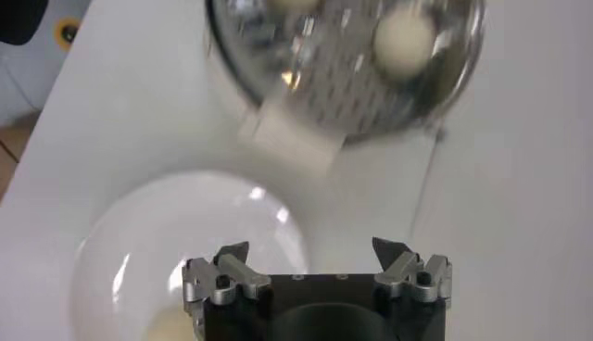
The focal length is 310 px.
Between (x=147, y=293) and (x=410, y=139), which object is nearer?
(x=147, y=293)

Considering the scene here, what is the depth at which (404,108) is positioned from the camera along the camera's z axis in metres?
0.361

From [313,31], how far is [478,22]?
17.8cm

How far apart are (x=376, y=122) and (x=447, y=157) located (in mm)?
288

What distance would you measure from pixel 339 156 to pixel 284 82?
21.4 centimetres

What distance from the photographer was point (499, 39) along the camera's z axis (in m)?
0.604

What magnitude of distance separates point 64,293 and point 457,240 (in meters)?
0.625

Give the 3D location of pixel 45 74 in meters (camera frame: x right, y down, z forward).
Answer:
(-0.668, -0.261, 0.801)

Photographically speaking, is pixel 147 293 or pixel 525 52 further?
pixel 525 52

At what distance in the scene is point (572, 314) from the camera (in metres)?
0.686

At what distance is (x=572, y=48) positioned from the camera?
61.7 centimetres

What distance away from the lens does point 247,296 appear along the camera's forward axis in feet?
0.492

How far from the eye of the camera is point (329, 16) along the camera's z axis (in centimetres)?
34.2

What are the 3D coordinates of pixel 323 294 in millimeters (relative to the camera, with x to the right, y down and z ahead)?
(12, 59, 151)

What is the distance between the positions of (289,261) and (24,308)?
327 millimetres

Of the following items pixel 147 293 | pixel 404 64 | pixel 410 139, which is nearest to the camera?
pixel 404 64

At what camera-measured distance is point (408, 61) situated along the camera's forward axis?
359mm

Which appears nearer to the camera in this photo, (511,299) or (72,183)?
(72,183)

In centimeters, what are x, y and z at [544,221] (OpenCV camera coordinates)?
(51.0, 10.0, 63.5)

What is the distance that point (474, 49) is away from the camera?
330mm

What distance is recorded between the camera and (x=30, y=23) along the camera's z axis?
2.553ft

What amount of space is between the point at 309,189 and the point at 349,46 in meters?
0.225

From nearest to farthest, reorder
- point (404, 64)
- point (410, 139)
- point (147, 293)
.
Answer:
point (404, 64) < point (147, 293) < point (410, 139)
